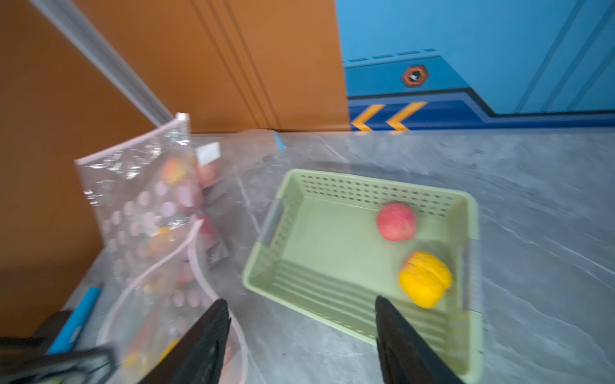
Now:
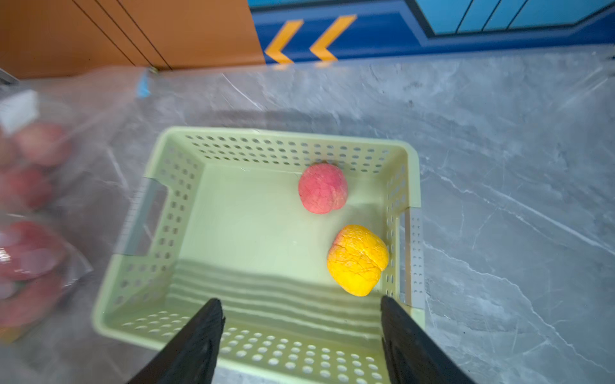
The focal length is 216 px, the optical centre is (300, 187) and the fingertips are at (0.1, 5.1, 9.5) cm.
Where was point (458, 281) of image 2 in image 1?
[523, 319]
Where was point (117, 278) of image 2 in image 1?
[257, 256]
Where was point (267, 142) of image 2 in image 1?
[357, 183]
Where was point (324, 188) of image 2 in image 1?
[398, 219]
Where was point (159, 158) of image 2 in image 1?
[285, 186]
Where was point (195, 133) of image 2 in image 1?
[308, 174]
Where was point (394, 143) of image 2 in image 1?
[457, 192]
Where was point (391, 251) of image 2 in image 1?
[454, 277]
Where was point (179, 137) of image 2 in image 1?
[297, 175]
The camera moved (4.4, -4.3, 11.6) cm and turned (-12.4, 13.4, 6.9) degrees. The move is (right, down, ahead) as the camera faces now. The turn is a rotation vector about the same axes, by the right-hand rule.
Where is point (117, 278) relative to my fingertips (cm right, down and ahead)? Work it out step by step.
Match in image 1: (257, 256)
Lens distortion: small
Without the rotation = (257, 256) rotated by (12.4, -13.4, -6.9) degrees = (211, 218)
Disparity in x = 211 - 117 = 94 px
Pixels from centre = 211 - 300 = -89 px
Depth = (focal length × move right - pixels from centre × move ahead) / disparity = (216 × 4.4 - (-89) × 11.6) / 94 = (950.4 - (-1032.4)) / 94 = 1982.8 / 94 = 21.1 cm
Right of the camera ≈ -18.0 cm
Down from the camera ≈ 8.3 cm
From the fingertips = (right, down, depth) - fingertips = (-18.0, 8.3, 21.1) - (0.1, 5.1, 9.5) = (-18.1, 3.2, 11.6) cm
Between the fingers? no
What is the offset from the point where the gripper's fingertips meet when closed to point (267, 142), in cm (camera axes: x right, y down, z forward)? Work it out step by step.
Match in image 1: (357, 183)
Lens distortion: small
Without the rotation = (357, 183) rotated by (12.4, -13.4, -6.9) degrees = (302, 132)
Disparity in x = 302 - 267 = 35 px
Pixels from centre = 302 - 300 = 2 px
Depth = (focal length × move right - pixels from centre × move ahead) / disparity = (216 × 4.4 - 2 × 11.6) / 35 = (950.4 - 23.2) / 35 = 927.2 / 35 = 26.5 cm
Right of the camera ≈ -4.1 cm
Down from the camera ≈ -5.2 cm
From the fingertips = (right, down, depth) - fingertips = (-4.1, -5.2, 26.5) - (0.1, 5.1, 9.5) = (-4.2, -10.3, 17.0) cm
Between the fingers? no
